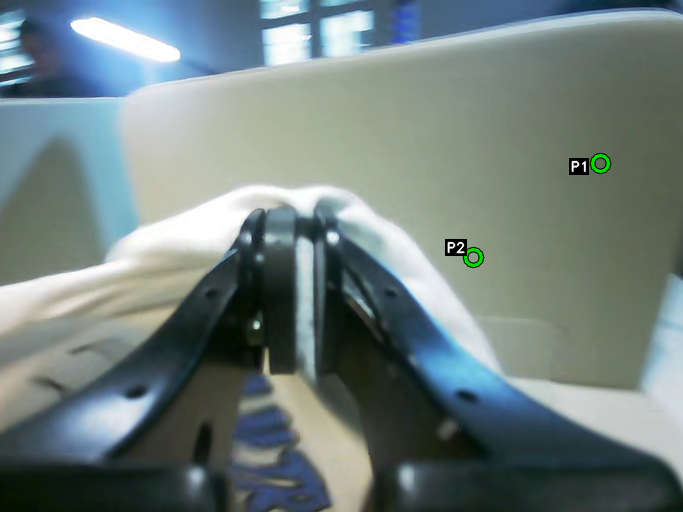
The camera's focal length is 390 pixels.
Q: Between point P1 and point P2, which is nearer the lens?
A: Point P1.
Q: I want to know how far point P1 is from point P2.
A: 16.3cm.
